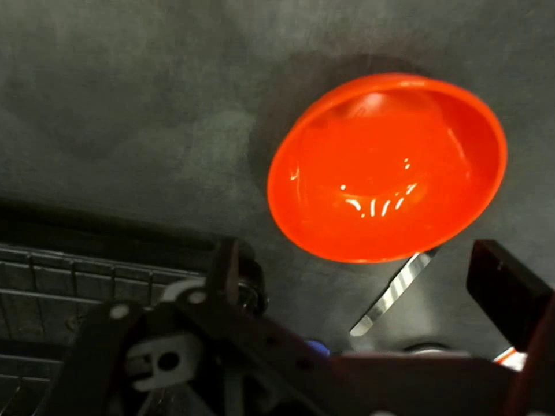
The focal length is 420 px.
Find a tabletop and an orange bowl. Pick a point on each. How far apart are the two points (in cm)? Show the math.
Tabletop: at (138, 122), depth ≈ 27.1 cm
Orange bowl: at (387, 170), depth ≈ 29.1 cm
Difference in the image plane ≈ 16.7 cm
Depth difference = 29.1 − 27.1 = 2.0 cm
Straight-line distance = √(difference in the image plane² + depth difference²) = √(16.7² + 2.0²) = 16.8 cm
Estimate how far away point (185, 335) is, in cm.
10.9
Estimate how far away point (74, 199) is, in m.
0.312
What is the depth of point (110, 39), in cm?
23.6
